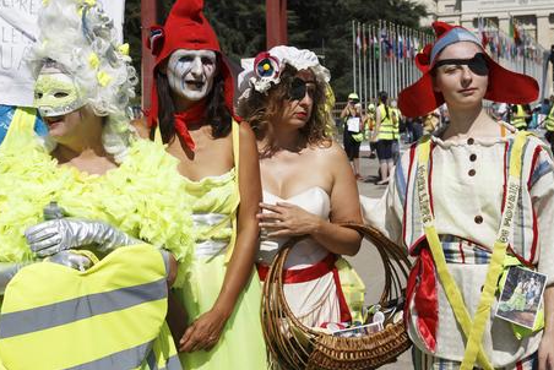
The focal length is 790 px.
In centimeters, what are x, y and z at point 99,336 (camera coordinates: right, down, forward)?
(-48, 41, 212)

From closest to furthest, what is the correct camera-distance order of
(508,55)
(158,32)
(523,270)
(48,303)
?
(48,303)
(523,270)
(158,32)
(508,55)

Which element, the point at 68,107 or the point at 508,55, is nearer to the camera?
the point at 68,107

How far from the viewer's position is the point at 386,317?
2.89m

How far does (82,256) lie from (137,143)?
17.7 inches

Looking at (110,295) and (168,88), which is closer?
(110,295)

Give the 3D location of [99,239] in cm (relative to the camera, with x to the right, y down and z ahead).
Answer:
(-49, 15, 219)

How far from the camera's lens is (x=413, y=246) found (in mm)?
2580

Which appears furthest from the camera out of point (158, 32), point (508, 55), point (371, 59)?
point (508, 55)

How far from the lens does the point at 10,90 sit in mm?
3478

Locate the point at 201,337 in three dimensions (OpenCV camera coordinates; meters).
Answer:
(-0.24, 0.49, 2.54)

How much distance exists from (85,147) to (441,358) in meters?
1.29

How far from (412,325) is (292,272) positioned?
547mm

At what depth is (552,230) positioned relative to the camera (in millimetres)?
2489

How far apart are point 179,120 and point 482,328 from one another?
1221mm

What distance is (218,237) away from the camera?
2.67m

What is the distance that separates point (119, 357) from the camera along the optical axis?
2.15m

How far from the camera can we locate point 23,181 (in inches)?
89.0

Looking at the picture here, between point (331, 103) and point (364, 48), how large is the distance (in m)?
27.2

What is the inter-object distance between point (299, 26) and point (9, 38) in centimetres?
3966

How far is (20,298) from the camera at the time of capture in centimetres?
203

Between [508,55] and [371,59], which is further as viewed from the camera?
[508,55]

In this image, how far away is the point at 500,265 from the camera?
2.41 metres
